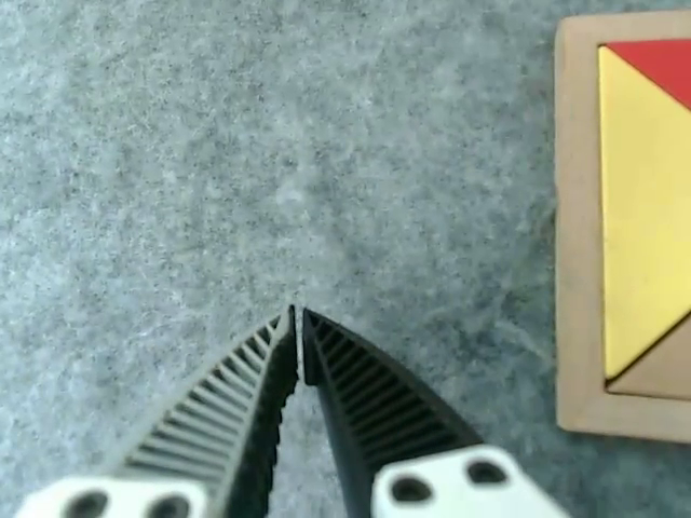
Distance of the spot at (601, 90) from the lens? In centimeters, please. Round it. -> 14 cm
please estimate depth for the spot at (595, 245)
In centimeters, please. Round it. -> 13 cm
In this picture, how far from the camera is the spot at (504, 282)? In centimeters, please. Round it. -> 14 cm
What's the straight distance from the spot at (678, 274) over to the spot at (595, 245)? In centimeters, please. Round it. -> 2 cm
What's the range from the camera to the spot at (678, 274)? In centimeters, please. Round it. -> 13 cm
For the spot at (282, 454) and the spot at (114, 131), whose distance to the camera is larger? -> the spot at (114, 131)
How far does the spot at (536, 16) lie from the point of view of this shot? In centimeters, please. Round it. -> 16 cm
